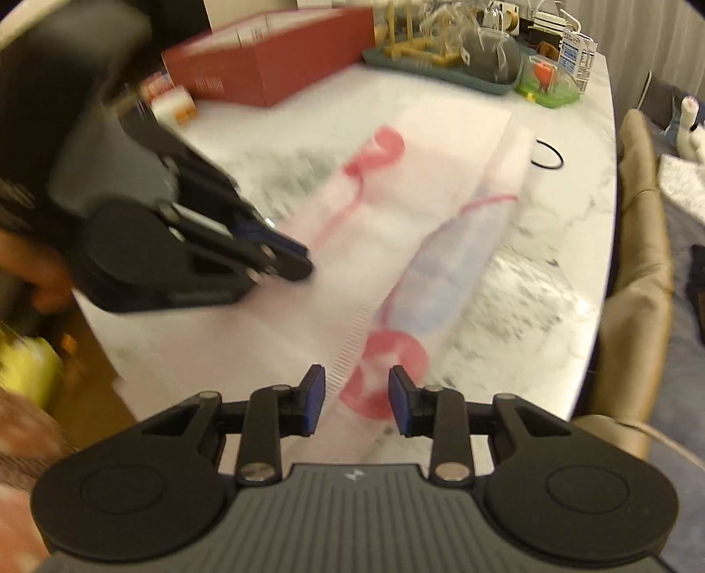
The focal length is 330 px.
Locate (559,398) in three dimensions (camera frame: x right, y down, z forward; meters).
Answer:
(0.122, 0.054, 0.162)

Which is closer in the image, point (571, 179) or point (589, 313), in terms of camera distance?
point (589, 313)

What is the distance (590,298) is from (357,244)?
0.576 feet

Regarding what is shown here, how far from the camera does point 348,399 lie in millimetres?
174

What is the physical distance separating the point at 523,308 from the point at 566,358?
0.145 feet

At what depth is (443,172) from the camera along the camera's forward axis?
0.823 feet

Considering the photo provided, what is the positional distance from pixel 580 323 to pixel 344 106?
0.341 meters

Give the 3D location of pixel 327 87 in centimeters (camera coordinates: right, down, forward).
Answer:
(-3.8, -30.8, 38.2)

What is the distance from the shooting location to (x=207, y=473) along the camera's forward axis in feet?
0.175

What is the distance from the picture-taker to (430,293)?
201 mm

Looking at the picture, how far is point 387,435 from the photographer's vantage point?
0.539ft

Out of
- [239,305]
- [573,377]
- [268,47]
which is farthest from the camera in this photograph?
[268,47]

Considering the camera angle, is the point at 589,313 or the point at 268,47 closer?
the point at 589,313

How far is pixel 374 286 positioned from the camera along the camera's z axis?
0.211 metres

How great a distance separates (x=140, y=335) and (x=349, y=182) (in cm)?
21.0

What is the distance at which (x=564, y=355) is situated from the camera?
174 mm

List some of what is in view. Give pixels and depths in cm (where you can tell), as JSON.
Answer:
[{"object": "chair", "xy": [643, 265]}, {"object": "red box", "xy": [273, 57], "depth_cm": 30.7}, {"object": "bag", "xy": [396, 229], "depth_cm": 23.3}]

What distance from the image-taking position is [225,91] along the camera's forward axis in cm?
37.3
